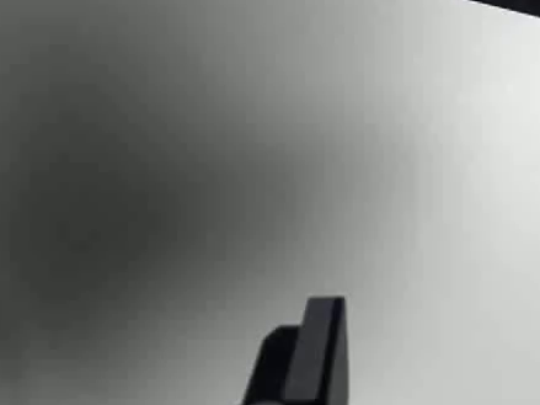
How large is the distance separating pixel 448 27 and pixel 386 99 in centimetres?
4.4

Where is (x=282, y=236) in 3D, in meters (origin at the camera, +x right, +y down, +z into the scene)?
(0.007, 0.017, 0.435)

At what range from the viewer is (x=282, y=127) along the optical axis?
0.427 meters

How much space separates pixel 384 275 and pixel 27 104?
0.182m

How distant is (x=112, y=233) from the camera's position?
43.9 centimetres

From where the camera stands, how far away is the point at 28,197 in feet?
1.438

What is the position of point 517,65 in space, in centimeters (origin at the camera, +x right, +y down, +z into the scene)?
(11.8, -6.6, 41.6)

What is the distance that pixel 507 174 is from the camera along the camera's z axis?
42.4cm

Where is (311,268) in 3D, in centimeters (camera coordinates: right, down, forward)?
(2.1, 3.2, 43.6)

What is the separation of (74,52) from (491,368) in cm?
24.9

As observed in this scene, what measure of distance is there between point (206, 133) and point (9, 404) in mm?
161

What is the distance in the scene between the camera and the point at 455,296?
1.427 feet

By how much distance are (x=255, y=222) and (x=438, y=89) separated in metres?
0.108

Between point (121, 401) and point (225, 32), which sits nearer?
point (225, 32)

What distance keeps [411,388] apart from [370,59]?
0.164 m

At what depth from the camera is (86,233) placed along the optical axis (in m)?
0.440

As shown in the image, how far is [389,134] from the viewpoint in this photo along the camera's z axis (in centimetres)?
42.5

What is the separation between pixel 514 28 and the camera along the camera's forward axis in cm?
41.4

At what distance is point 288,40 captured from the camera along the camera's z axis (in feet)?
1.381
